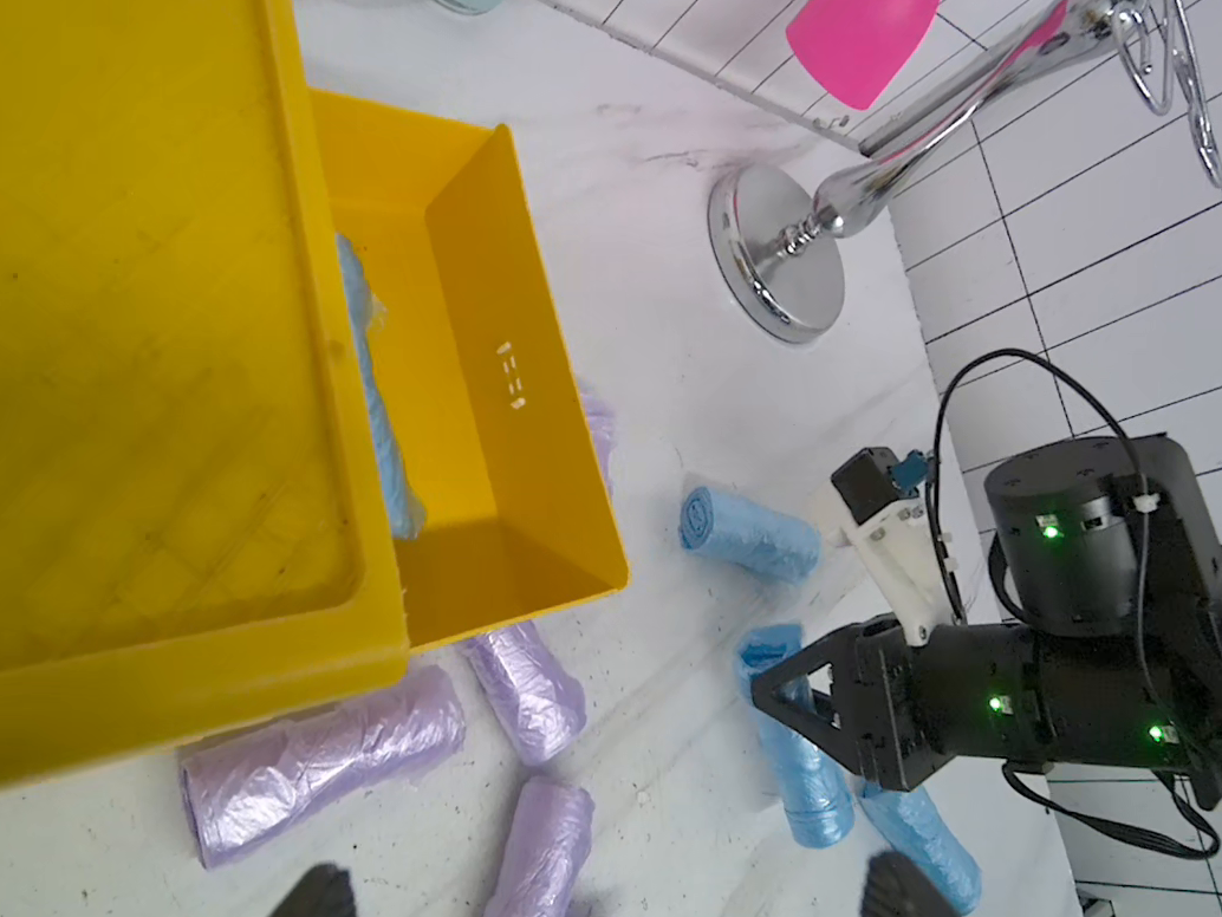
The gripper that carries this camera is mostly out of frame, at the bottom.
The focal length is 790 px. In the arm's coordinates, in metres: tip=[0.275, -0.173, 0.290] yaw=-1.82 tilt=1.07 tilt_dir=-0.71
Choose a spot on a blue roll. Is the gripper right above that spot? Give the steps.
Blue roll: pixel (729, 529)
Going straight down, the gripper lands at: (121, 850)
Error right in the picture ≈ 0.297 m
Error up in the picture ≈ 0.164 m
Picture right, in the arm's axes = (cos(yaw), sin(yaw)) = (cos(-1.82), sin(-1.82)) = (-0.247, -0.969)
Picture up, in the arm's axes = (-sin(yaw), cos(yaw)) = (0.969, -0.247)
Move = error right × picture right + error up × picture up = 0.297 × (-0.247, -0.969) + 0.164 × (0.969, -0.247) = (0.086, -0.328) m
Goal = tip + move = (0.275, -0.173) + (0.086, -0.328) = (0.361, -0.501) m
Distance to move = √(0.086² + (-0.328)²) = 0.339 m
Lined up (within 0.02 m)? 0.339 ≥ 0.02, so no
